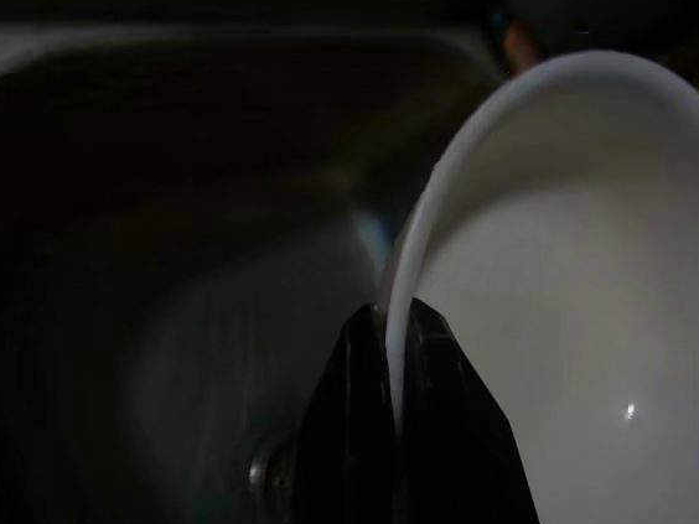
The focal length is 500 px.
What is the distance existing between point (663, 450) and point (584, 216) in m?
0.071

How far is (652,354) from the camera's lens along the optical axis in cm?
14.7

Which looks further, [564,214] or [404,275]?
[564,214]

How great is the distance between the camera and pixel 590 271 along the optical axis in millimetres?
143

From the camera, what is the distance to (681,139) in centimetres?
12.4

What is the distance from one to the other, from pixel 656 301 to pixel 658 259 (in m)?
0.013

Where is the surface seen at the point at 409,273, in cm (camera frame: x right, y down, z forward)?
(1.0, 0.2, 8.4)

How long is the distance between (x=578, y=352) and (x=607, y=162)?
53mm

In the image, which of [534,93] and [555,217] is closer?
[534,93]

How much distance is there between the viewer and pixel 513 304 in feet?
0.435

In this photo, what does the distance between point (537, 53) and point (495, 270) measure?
1.034ft

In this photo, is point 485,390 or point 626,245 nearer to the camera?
point 485,390

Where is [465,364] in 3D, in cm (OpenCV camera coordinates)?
(1.8, 1.6, 7.7)

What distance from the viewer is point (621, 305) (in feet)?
0.481

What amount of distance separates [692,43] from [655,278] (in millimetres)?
262

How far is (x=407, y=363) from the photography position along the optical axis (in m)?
0.083

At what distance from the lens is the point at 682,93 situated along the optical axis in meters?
0.115

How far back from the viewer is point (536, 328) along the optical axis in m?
0.136

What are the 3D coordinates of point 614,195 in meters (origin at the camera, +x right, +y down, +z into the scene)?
(0.073, -0.019, 0.137)

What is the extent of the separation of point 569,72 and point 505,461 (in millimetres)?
76

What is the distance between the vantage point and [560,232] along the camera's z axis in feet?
0.449
